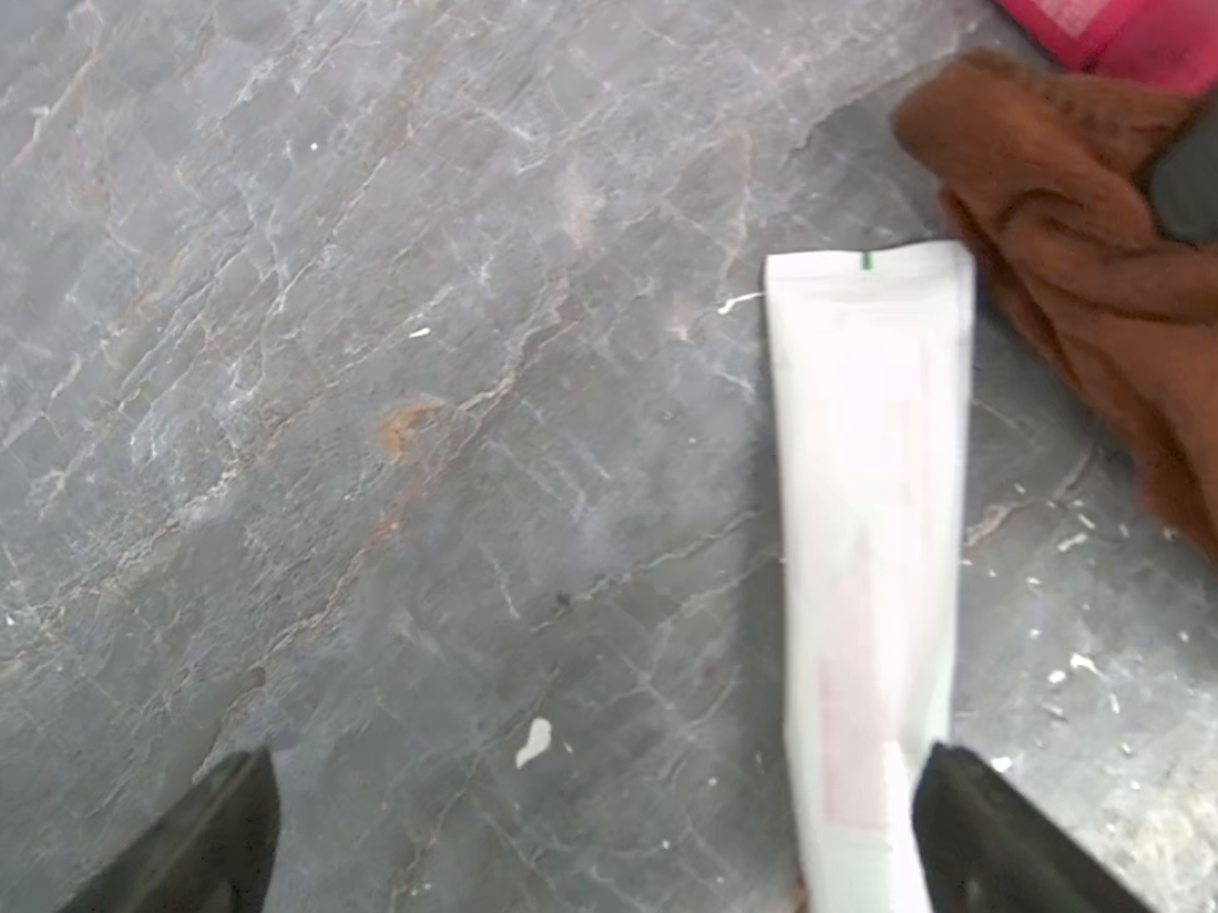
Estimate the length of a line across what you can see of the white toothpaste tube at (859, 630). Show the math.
Real size: about 3.5 cm
Edges: (786, 630), (955, 630)
Apparent size = 955 - 786 = 169 px
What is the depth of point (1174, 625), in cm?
16.4
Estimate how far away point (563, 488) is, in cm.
19.4
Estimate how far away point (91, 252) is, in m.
0.240
